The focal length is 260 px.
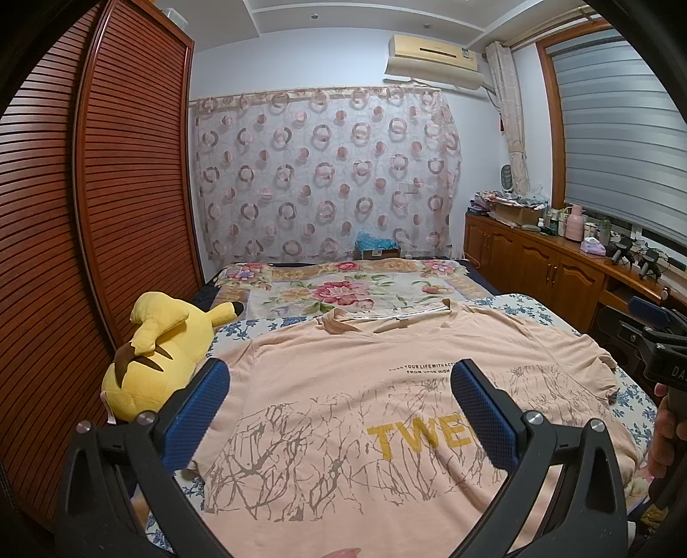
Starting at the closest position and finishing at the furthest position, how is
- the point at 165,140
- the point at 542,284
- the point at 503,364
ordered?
the point at 503,364, the point at 165,140, the point at 542,284

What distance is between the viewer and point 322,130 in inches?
74.19

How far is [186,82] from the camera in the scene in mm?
867

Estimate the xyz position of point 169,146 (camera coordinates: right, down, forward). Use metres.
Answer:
(-0.777, -0.628, 0.885)

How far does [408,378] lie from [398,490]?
0.16 metres

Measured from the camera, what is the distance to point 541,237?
1.32 m

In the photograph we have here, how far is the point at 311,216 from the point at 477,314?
6.122ft

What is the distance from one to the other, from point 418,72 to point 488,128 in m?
0.87

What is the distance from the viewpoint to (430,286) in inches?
50.77

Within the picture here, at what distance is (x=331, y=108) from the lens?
5.952ft

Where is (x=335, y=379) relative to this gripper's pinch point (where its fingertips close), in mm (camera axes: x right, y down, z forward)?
(-7, 89, 200)

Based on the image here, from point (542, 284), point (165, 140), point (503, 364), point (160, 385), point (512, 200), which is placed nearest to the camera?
point (503, 364)

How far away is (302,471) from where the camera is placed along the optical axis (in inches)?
8.12

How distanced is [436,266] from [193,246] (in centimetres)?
138.4

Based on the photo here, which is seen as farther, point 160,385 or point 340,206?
point 340,206

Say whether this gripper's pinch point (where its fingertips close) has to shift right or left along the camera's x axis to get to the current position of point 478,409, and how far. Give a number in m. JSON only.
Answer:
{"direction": "right", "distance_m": 0.051}

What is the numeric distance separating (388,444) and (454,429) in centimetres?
7.7

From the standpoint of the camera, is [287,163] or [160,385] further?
[287,163]

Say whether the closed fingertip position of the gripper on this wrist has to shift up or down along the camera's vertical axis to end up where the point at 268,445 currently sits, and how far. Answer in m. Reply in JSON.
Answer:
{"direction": "down", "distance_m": 0.134}

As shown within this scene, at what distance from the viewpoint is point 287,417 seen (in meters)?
0.27

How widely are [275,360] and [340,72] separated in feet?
7.59

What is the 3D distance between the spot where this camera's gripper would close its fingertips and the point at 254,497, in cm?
18.2

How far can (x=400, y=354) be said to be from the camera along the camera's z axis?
14.63 inches

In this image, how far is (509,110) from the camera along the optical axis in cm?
153.3

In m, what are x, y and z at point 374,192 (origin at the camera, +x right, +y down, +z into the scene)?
(0.278, -0.771, 2.113)

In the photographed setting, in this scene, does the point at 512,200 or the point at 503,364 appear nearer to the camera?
the point at 503,364

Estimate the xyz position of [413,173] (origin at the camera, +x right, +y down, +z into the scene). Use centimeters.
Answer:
(61.6, -94.8, 204.2)
